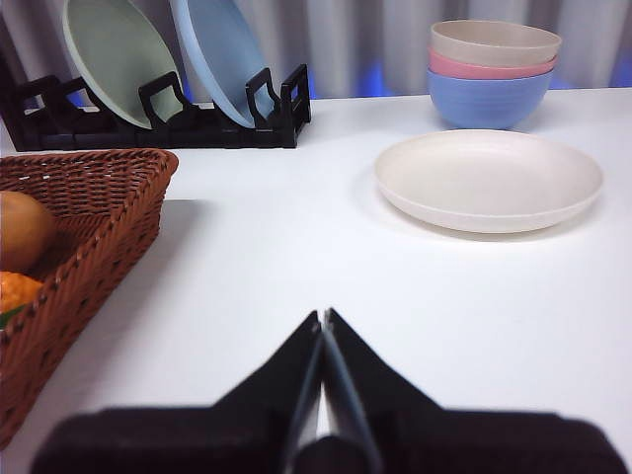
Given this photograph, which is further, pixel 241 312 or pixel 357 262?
pixel 357 262

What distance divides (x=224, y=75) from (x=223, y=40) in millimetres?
57

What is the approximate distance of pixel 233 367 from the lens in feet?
0.864

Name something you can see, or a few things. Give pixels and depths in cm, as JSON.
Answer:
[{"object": "cream plate", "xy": [489, 179], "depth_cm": 43.7}]

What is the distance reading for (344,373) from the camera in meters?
0.091

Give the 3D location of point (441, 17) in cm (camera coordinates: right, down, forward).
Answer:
(17.6, -32.7, 66.9)

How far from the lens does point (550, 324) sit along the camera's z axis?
27.4cm

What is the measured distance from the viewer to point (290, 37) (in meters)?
0.709

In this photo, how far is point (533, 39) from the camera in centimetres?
54.1

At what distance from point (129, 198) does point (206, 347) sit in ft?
0.405

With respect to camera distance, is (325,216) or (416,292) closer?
(416,292)

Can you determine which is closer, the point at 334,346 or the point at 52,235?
the point at 334,346

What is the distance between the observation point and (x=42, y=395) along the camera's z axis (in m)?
0.256

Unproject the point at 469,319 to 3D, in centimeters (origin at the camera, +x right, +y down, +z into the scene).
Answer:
(9.2, 5.3, 28.2)

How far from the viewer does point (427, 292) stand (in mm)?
307

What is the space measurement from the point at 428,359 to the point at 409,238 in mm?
131

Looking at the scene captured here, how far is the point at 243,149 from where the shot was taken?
579mm

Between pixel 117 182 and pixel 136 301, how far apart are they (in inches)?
5.44
